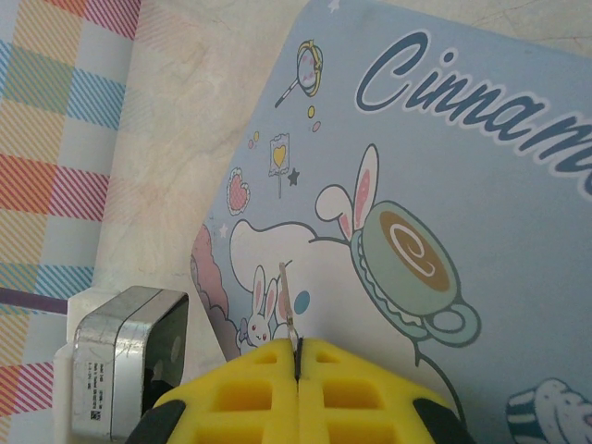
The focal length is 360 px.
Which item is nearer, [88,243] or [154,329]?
[154,329]

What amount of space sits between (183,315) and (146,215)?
0.338 m

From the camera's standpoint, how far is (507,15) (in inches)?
5.84

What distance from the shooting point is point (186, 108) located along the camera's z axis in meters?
0.400

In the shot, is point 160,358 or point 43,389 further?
point 43,389

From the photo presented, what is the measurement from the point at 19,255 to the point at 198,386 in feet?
2.281

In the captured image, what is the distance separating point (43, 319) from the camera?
0.636 m

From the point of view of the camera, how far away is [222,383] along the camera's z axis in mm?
71

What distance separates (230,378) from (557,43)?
6.28 inches

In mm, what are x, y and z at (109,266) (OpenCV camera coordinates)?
(-278, 67, 553)

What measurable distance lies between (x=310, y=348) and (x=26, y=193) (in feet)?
2.271

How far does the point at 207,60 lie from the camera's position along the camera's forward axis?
0.376 meters

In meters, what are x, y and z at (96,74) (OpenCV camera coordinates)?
(-0.355, -0.271, 0.656)

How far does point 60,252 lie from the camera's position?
2.111ft

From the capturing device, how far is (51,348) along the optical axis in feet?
2.128

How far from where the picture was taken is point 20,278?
611 mm

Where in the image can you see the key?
[288, 310]

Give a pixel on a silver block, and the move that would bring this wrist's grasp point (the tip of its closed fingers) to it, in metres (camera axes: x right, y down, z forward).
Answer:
(130, 356), offset (-0.051, 0.006, 0.018)

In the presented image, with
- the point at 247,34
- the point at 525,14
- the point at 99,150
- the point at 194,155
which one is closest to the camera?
the point at 525,14
